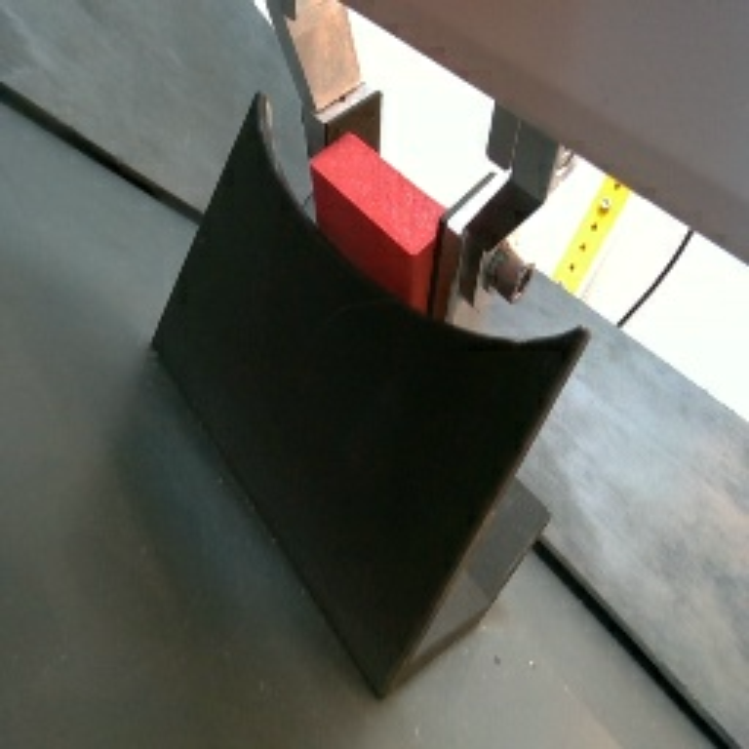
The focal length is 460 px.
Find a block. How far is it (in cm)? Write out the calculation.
Pixel: (367, 209)
Edge pixels: (310, 163), (432, 264)
Apparent span = sqrt((432 - 310)^2 + (264 - 163)^2) = 158 px
Real span ≈ 3.9 cm
Distance = focal length * real span / apparent span = 460 * 3.9 / 158 = 11.4 cm
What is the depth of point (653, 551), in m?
0.29
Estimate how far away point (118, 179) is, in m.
0.32
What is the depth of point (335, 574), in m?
0.11
